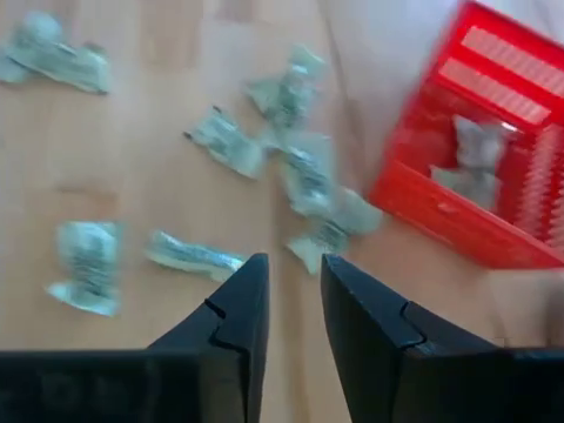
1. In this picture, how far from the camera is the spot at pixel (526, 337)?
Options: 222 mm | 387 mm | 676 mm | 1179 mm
222 mm
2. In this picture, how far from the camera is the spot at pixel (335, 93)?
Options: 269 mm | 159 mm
269 mm
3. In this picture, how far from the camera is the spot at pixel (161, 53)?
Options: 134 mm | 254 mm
254 mm
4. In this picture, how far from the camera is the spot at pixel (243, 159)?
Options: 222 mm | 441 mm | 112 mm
222 mm
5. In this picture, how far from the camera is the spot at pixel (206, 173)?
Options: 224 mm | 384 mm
224 mm
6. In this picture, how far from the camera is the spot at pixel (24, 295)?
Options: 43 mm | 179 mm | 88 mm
179 mm
